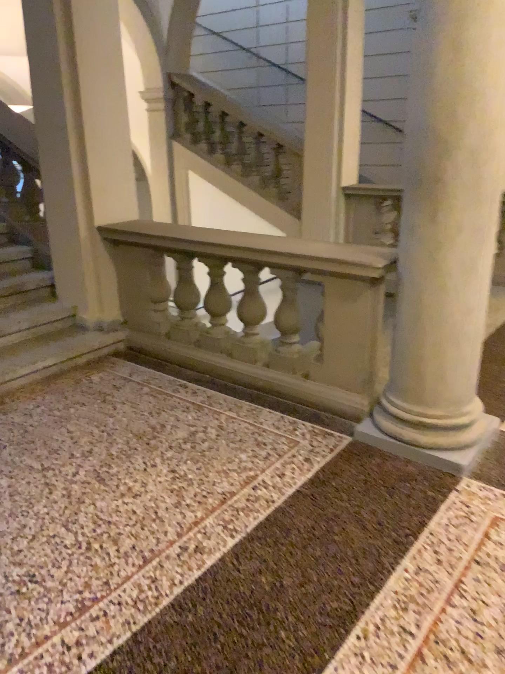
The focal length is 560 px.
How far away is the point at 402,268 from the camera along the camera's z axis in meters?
2.48

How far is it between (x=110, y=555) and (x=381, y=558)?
3.19 ft

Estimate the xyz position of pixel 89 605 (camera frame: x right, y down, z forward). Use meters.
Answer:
(-0.52, 0.89, 1.81)

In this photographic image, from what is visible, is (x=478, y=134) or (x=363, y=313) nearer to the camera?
(x=478, y=134)

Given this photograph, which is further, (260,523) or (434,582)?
(260,523)

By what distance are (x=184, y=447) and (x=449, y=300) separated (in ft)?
4.59

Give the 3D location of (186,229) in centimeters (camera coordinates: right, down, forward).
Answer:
(-39, -61, 342)

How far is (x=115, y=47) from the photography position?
3.44 m

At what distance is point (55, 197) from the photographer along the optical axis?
379cm

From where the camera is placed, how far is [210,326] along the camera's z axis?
3.53 metres

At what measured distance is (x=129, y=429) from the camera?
2.89 meters

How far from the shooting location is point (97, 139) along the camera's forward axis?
360 centimetres

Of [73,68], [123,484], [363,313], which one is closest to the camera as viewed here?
[123,484]

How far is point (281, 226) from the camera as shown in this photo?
3.43 metres

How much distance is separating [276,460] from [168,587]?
0.85 meters

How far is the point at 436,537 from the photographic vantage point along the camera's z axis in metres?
2.08

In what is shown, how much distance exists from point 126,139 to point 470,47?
228 centimetres

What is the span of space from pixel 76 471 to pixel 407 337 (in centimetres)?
161

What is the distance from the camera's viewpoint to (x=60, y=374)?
11.5 ft

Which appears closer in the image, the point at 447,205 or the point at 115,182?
the point at 447,205

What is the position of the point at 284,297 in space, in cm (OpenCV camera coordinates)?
(18, -18, 316)

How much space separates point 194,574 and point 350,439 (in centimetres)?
110

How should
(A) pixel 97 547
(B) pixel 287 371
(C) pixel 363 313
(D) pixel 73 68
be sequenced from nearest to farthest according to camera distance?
(A) pixel 97 547 → (C) pixel 363 313 → (B) pixel 287 371 → (D) pixel 73 68
